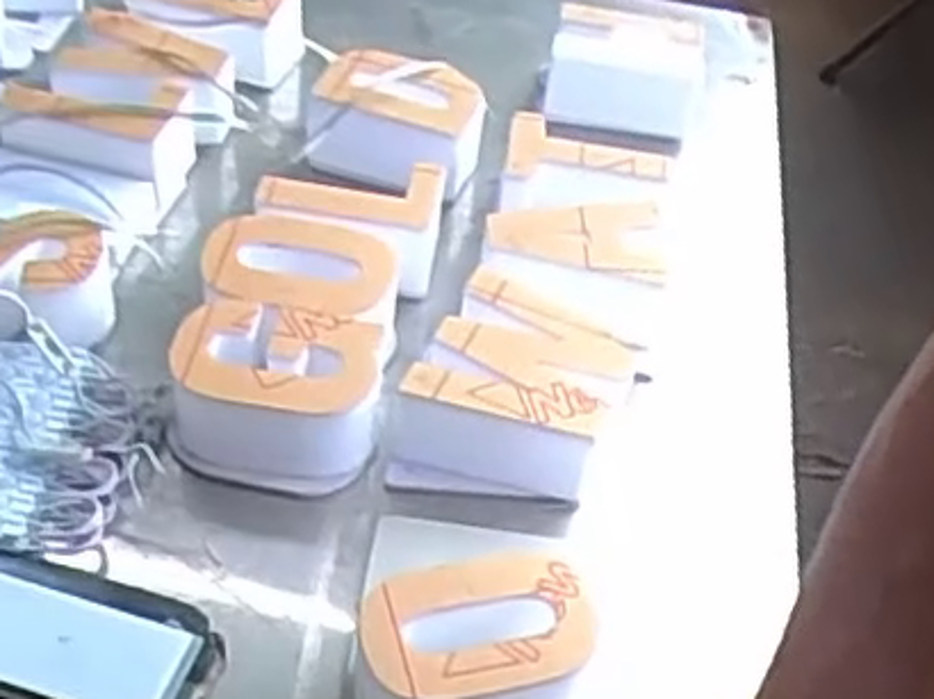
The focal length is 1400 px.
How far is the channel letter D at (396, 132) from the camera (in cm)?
72.3
